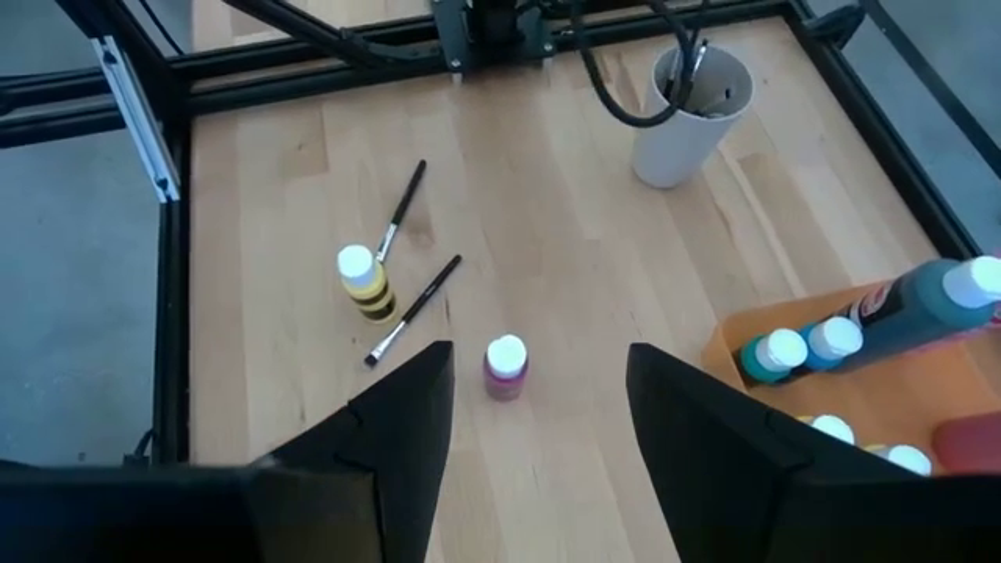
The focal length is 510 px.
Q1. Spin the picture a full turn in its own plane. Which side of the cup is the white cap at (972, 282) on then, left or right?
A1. Right

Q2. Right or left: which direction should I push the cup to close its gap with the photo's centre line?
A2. Left

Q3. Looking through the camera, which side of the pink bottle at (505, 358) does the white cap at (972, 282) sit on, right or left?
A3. Right

